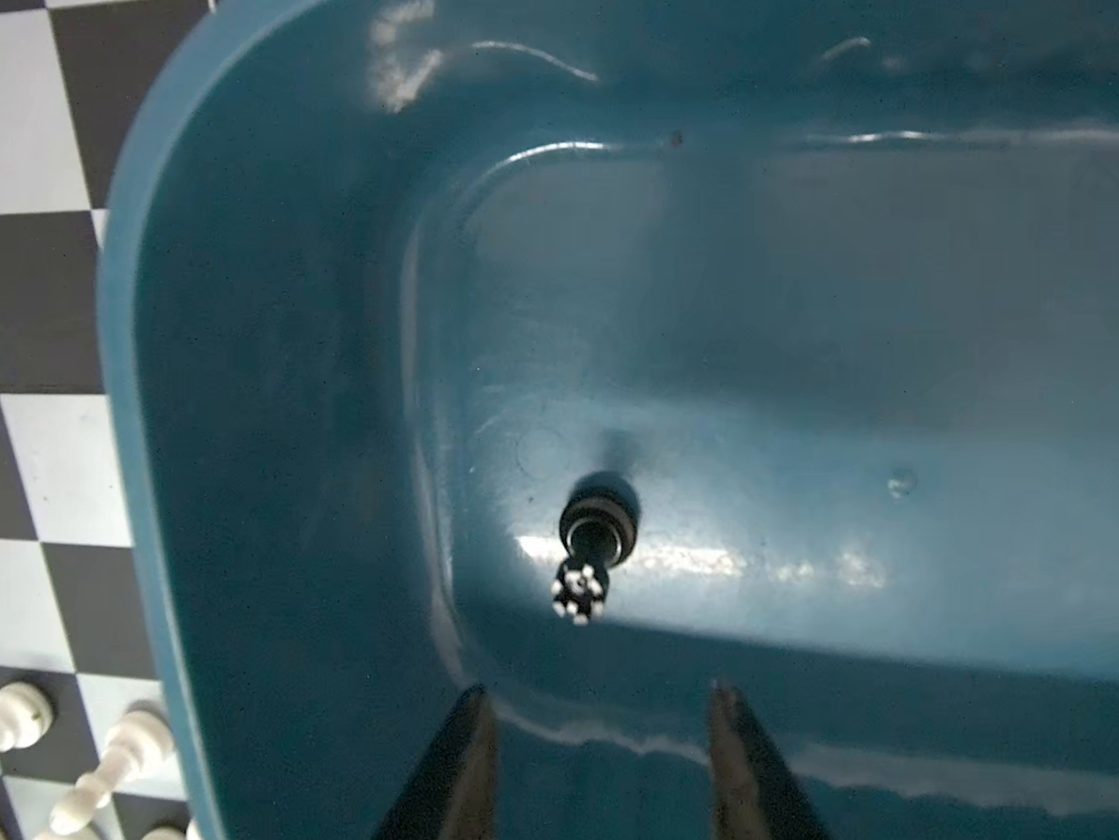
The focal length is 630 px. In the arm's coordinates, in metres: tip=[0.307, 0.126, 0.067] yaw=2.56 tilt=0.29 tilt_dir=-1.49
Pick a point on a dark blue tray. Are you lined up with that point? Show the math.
Dark blue tray: pixel (302, 318)
Going straight down, the gripper lands at: (617, 593)
Error right in the picture ≈ -0.056 m
Error up in the picture ≈ 0.052 m
Picture right, in the arm's axes = (cos(yaw), sin(yaw)) = (cos(2.56), sin(2.56)) = (-0.836, 0.549)
Picture up, in the arm's axes = (-sin(yaw), cos(yaw)) = (-0.549, -0.836)
Move = error right · picture right + error up · picture up = -0.056 · (-0.836, 0.549) + 0.052 · (-0.549, -0.836) = (0.018, -0.074) m
Goal = tip + move = (0.307, 0.126) + (0.018, -0.074) = (0.325, 0.052) m
Distance to move = √(0.018² + (-0.074)²) = 0.076 m
Lined up (within 0.02 m)? 0.076 ≥ 0.02, so no
